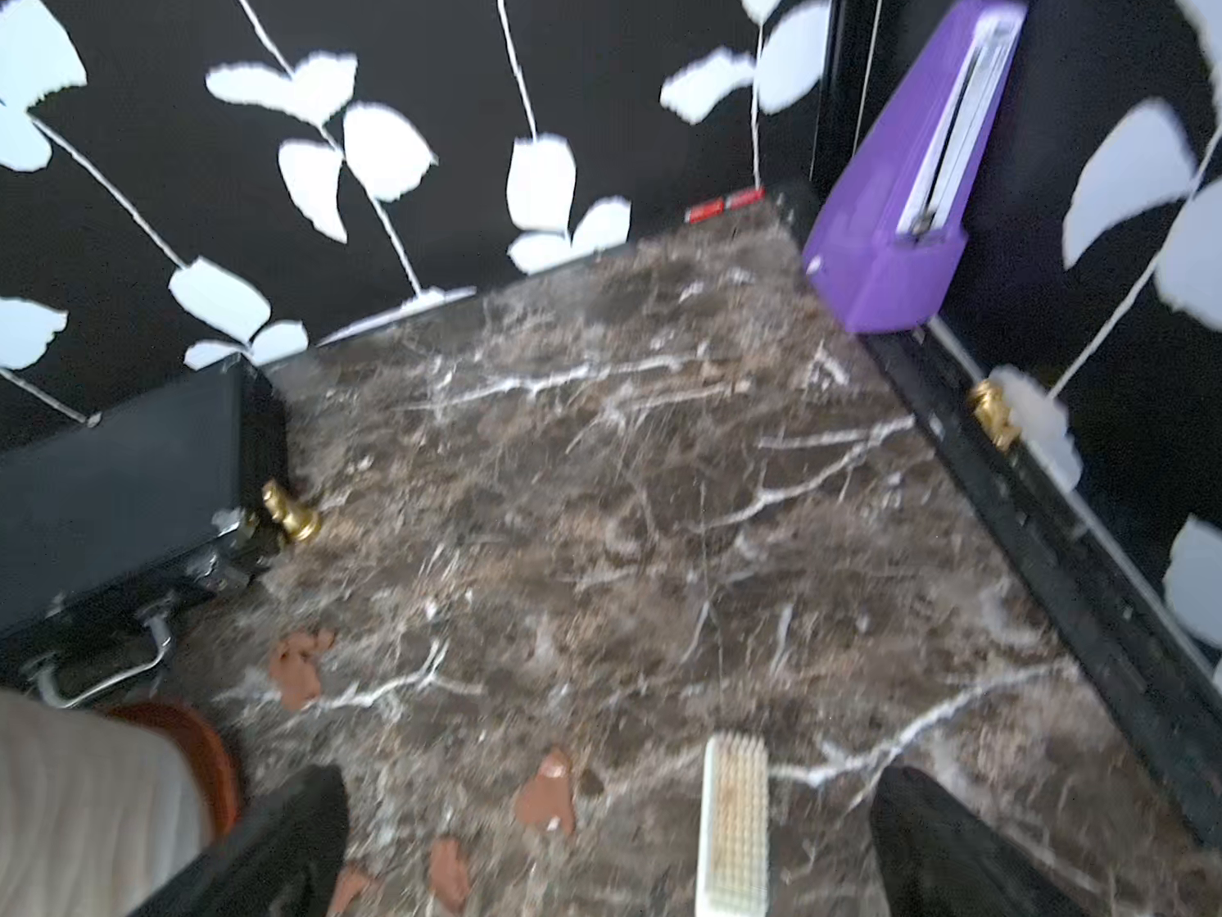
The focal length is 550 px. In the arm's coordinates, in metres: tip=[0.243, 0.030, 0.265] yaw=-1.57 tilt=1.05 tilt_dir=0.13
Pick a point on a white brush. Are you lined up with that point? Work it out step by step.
White brush: pixel (732, 887)
Where the gripper would land if lowered vertically: (704, 838)
Error right in the image ≈ 0.013 m
Error up in the image ≈ -0.021 m
Image right, in the arm's axes = (cos(yaw), sin(yaw)) = (cos(-1.57), sin(-1.57)) = (0.001, -1.000)
Image up, in the arm's axes = (-sin(yaw), cos(yaw)) = (1.000, 0.001)
Move = error right × image right + error up × image up = 0.013 × (0.001, -1.000) + (-0.021) × (1.000, 0.001) = (-0.021, -0.013) m
New position = tip + move = (0.243, 0.030) + (-0.021, -0.013) = (0.222, 0.017) m
Length of the move = √((-0.021)² + (-0.013)²) = 0.025 m
Lined up (within 0.02 m)? 0.025 ≥ 0.02, so no
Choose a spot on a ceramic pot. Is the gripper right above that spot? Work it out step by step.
Ceramic pot: pixel (61, 816)
Where the gripper would land if lowered vertically: (704, 838)
Error right in the image ≈ -0.306 m
Error up in the image ≈ 0.004 m
Image right, in the arm's axes = (cos(yaw), sin(yaw)) = (cos(-1.57), sin(-1.57)) = (0.001, -1.000)
Image up, in the arm's axes = (-sin(yaw), cos(yaw)) = (1.000, 0.001)
Move = error right × image right + error up × image up = -0.306 × (0.001, -1.000) + 0.004 × (1.000, 0.001) = (0.004, 0.306) m
New position = tip + move = (0.243, 0.030) + (0.004, 0.306) = (0.247, 0.336) m
Length of the move = √(0.004² + 0.306²) = 0.306 m
Lined up (within 0.02 m)? 0.306 ≥ 0.02, so no
